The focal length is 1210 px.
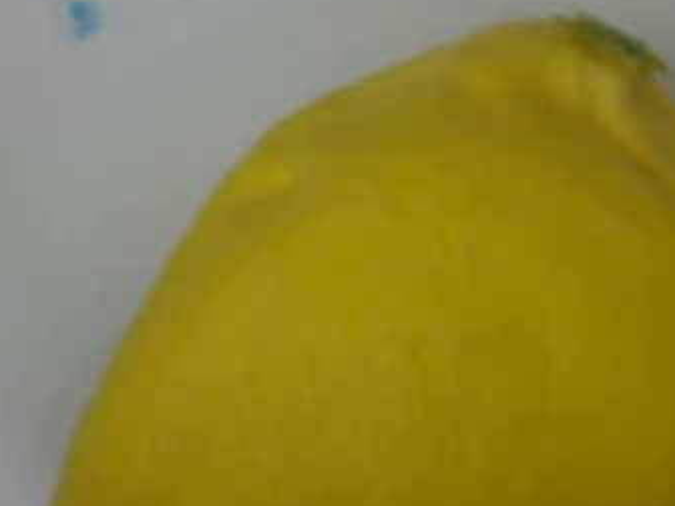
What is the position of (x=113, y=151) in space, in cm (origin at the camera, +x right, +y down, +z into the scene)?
(-3.1, -1.4, 16.7)

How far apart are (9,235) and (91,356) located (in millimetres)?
21

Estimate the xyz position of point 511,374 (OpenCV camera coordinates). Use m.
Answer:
(0.013, 0.010, 0.097)

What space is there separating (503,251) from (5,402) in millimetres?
98

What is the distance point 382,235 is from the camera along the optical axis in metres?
0.099

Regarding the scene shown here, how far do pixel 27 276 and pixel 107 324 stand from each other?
1.4 centimetres

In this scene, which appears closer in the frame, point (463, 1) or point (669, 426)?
point (669, 426)

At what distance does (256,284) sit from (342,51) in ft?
0.228

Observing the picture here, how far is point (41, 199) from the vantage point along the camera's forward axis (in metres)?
0.169

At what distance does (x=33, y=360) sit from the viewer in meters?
0.171

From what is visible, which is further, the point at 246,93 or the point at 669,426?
the point at 246,93

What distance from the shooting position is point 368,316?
98mm

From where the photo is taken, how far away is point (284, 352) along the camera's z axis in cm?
9.8

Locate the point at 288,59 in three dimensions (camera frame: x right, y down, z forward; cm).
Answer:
(-0.7, -2.6, 16.3)

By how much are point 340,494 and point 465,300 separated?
1.8 centimetres

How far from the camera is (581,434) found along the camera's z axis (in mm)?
97

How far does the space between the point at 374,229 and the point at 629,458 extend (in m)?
0.026

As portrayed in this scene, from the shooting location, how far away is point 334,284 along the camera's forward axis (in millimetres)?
99

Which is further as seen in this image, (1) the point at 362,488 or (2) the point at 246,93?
(2) the point at 246,93

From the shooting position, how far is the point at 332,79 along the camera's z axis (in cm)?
16.3

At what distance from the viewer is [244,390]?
99 mm
